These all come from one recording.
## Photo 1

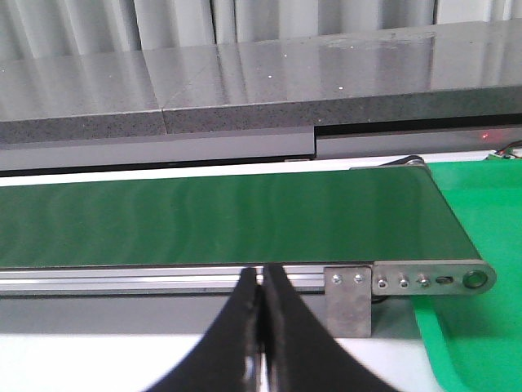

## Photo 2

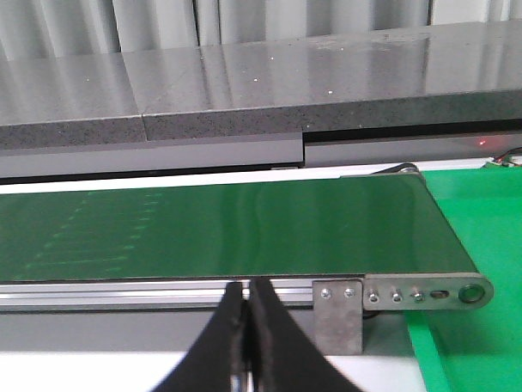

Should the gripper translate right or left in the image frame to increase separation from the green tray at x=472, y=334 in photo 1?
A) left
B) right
A)

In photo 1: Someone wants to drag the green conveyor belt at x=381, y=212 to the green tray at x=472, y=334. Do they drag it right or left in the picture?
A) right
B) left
A)

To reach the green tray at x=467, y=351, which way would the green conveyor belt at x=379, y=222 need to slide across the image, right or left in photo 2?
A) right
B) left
A)

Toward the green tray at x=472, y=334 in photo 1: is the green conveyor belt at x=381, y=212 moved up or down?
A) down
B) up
A)

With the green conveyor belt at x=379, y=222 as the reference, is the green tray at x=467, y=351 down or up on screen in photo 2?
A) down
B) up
A)

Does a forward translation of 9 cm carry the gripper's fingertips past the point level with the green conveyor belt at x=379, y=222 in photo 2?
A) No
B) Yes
A)

